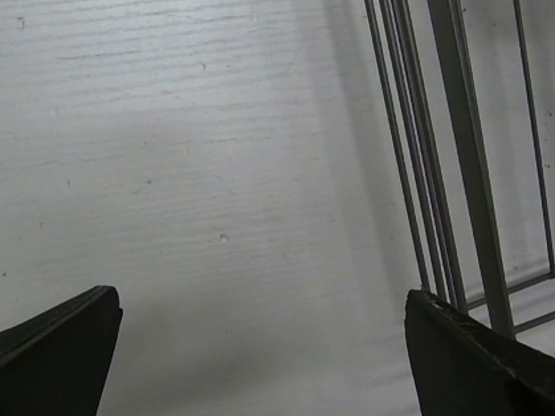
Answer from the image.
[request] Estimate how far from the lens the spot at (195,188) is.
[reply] about 24.2 centimetres
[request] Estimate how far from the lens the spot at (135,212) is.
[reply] about 23.7 centimetres
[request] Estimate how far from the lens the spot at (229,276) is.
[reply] about 25.1 centimetres
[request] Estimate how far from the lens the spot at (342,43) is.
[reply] about 25.0 centimetres
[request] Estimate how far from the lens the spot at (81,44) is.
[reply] about 22.4 centimetres
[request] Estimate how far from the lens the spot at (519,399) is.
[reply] about 7.6 centimetres
